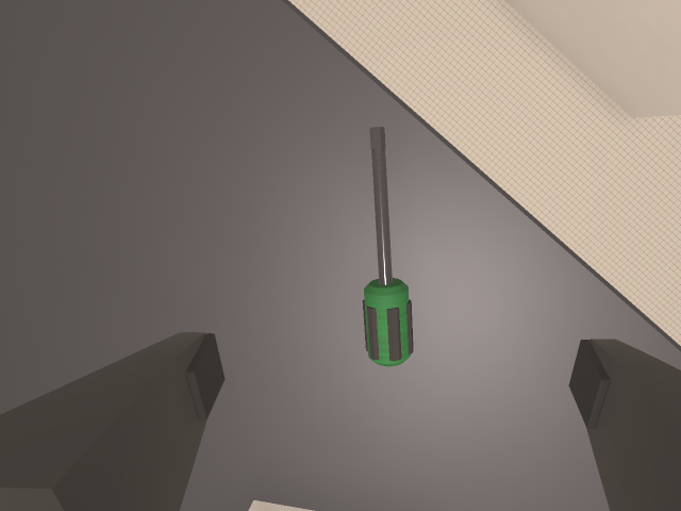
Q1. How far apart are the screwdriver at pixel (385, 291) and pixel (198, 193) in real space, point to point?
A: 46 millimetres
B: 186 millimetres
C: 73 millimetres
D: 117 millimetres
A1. D

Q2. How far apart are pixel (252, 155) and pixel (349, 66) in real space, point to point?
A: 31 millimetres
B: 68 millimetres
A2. B

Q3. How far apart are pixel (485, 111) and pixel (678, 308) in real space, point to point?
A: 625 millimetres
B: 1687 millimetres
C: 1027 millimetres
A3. A

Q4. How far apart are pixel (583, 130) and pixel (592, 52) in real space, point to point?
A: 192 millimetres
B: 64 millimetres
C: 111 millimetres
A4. A

